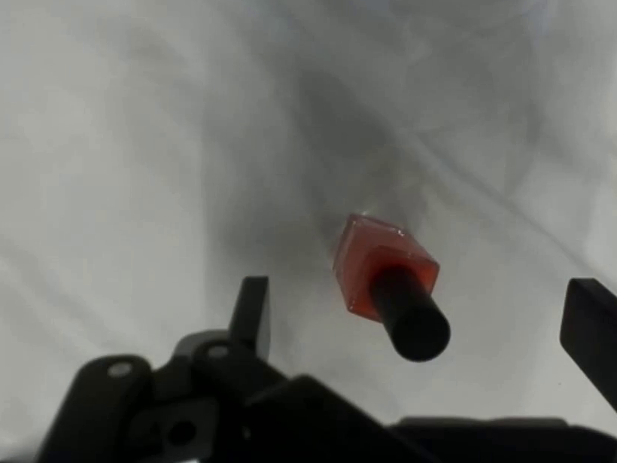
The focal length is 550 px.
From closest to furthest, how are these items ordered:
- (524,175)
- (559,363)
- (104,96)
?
(104,96), (524,175), (559,363)

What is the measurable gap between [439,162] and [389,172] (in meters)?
0.021

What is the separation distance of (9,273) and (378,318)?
5.91 inches

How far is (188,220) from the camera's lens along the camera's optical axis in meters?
0.225

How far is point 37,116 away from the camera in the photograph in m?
0.210

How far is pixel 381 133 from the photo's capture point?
22.1 cm

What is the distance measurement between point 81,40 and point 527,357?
23.0cm

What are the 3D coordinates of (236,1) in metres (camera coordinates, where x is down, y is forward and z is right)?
(-0.086, 0.205, -0.027)

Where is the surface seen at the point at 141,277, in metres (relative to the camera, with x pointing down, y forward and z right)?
(0.019, 0.230, -0.069)

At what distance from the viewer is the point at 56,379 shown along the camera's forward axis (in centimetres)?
23.9

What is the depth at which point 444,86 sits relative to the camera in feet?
0.716

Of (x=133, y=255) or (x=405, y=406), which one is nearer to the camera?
(x=133, y=255)

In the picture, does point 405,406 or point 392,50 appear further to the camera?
point 405,406

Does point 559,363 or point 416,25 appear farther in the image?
point 559,363

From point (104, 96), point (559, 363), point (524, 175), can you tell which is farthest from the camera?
point (559, 363)

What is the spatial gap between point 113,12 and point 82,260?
0.097m

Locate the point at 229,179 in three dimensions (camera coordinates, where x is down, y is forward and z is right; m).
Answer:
(-0.021, 0.222, -0.032)

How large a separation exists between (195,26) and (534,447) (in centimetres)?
17.9

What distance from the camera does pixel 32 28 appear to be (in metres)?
0.202

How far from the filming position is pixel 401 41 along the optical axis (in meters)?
0.213

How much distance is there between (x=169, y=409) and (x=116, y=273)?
12.9 cm

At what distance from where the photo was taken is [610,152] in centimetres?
23.0

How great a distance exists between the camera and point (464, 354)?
25.1 cm
